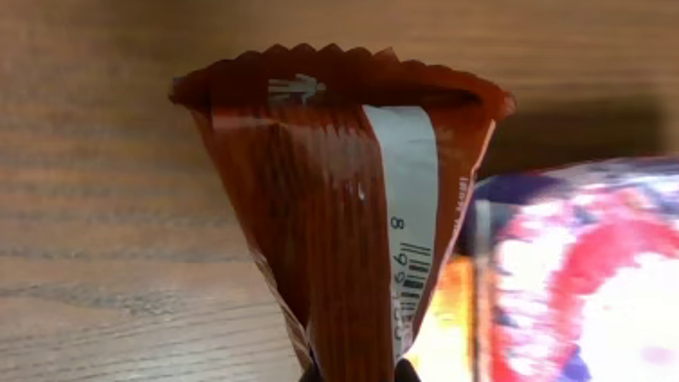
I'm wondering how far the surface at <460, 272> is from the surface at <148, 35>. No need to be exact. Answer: Looks like 0.15 m.
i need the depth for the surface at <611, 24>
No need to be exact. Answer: The depth is 0.29 m.
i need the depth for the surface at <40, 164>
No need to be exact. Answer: Roughly 0.21 m.
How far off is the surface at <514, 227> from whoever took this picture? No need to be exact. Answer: About 0.22 m.
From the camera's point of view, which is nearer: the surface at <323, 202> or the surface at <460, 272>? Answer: The surface at <323, 202>, by the look of it.
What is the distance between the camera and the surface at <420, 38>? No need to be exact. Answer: Roughly 0.26 m from the viewpoint.
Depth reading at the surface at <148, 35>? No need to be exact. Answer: About 0.22 m from the camera.
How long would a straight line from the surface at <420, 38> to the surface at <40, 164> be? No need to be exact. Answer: Just about 0.16 m.
